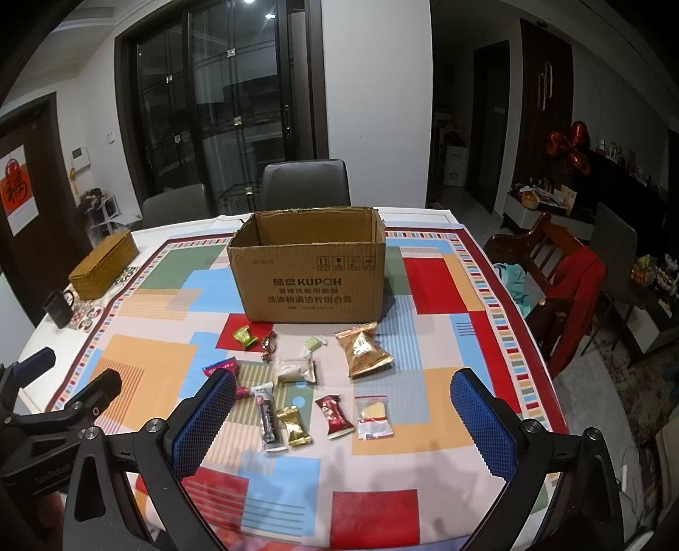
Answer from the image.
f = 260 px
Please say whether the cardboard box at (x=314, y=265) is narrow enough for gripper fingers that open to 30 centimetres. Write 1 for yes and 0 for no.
1
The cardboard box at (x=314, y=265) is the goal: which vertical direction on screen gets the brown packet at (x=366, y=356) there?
up
